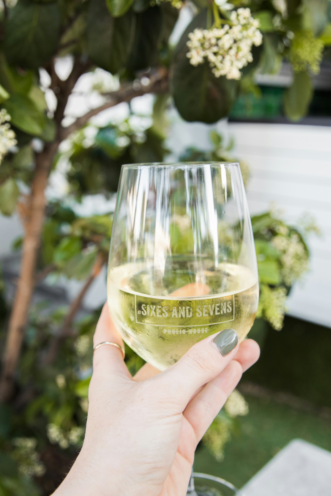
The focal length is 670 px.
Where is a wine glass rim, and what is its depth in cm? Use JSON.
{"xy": [178, 164], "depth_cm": 37.4}
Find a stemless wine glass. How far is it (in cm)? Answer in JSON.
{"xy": [180, 258], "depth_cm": 39.7}
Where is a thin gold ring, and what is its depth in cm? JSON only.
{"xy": [111, 345], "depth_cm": 45.6}
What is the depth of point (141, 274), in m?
0.402
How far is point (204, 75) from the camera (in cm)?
51.2
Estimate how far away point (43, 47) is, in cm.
52.1
